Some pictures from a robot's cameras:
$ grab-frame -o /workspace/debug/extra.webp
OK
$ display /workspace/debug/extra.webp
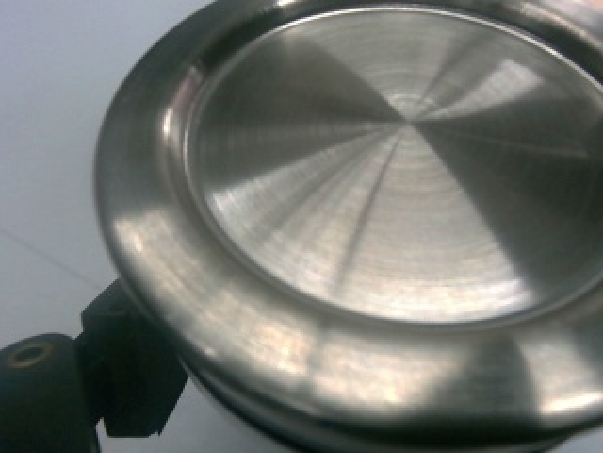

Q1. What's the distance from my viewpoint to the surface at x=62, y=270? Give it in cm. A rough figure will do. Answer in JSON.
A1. {"estimate_cm": 18}

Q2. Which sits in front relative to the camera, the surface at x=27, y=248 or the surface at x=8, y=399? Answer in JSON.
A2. {"estimate": "surface at x=8, y=399"}

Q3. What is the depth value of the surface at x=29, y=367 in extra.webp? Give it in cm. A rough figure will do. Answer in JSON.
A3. {"estimate_cm": 7}

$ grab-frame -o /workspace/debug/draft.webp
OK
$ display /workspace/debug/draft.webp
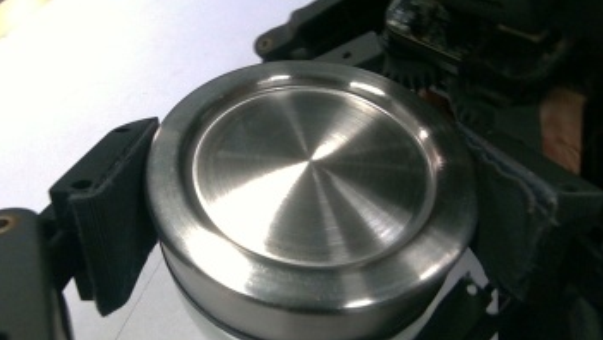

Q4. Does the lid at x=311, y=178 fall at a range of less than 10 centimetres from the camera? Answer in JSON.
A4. {"estimate": true}

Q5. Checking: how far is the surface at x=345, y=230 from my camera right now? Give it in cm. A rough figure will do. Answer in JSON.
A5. {"estimate_cm": 8}

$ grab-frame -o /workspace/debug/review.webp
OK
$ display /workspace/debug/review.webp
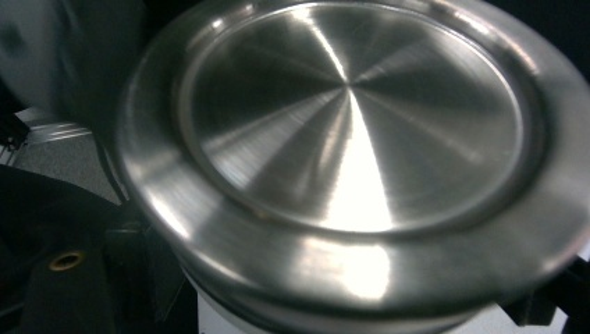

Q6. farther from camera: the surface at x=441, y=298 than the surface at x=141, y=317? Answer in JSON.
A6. {"estimate": false}

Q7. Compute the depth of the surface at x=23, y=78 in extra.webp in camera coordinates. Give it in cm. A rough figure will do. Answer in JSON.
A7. {"estimate_cm": 27}

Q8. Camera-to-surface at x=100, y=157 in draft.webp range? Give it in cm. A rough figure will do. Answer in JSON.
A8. {"estimate_cm": 8}

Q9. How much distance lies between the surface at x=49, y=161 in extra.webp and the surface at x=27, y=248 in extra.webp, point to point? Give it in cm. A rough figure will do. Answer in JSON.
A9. {"estimate_cm": 6}

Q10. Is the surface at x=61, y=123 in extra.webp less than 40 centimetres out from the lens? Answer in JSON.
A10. {"estimate": true}

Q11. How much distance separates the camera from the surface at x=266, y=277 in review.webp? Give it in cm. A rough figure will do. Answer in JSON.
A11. {"estimate_cm": 6}

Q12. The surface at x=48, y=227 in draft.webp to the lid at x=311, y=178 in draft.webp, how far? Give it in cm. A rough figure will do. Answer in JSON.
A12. {"estimate_cm": 5}

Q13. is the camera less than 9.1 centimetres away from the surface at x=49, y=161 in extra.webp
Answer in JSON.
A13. {"estimate": false}

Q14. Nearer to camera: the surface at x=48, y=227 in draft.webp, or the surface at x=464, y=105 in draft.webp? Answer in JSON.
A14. {"estimate": "surface at x=48, y=227 in draft.webp"}

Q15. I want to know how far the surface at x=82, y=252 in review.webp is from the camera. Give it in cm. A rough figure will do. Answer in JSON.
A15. {"estimate_cm": 7}

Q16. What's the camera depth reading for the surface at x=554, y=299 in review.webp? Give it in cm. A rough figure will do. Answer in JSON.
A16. {"estimate_cm": 7}

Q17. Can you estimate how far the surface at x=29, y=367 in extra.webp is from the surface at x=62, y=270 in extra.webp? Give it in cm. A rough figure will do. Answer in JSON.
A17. {"estimate_cm": 13}

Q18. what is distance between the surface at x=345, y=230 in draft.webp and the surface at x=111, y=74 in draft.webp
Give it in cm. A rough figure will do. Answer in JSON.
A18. {"estimate_cm": 35}

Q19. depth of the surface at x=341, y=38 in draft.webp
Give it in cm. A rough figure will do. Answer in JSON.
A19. {"estimate_cm": 14}

